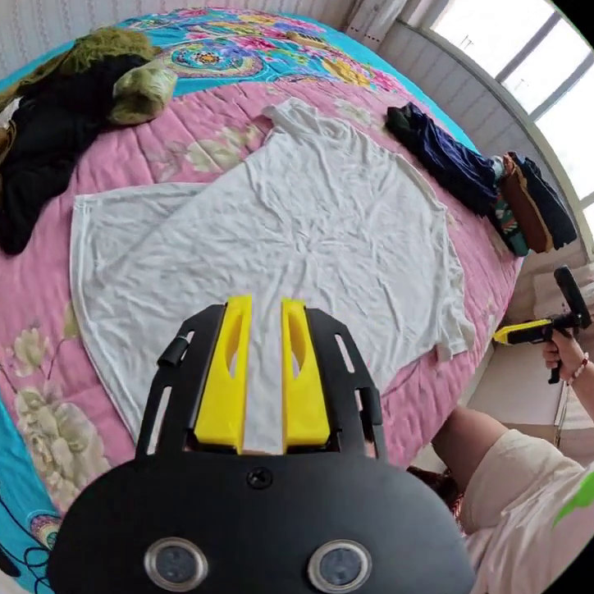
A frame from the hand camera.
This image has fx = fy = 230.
In this photo, of the surface at <143, 472> and the surface at <226, 218>, the one closer to the camera is the surface at <143, 472>.
Along the camera's viewing axis, the surface at <199, 258> is 22.5 centimeters out.
Of the surface at <320, 362> and the surface at <112, 311>, the lower depth value goes to the surface at <320, 362>.
From where the picture was taken, the surface at <292, 259> is about 26.6 centimeters away.
From the surface at <226, 218> to the surface at <292, 259> it is 9.0 centimeters.
The distance from the camera to the surface at <73, 354> is 15.5 centimeters.
Measured point to point, the surface at <112, 311> and the surface at <73, 354> are 6.4 centimeters apart.
The 3D distance between the surface at <199, 258> and the surface at <320, 362> comes to 18.9 centimeters.
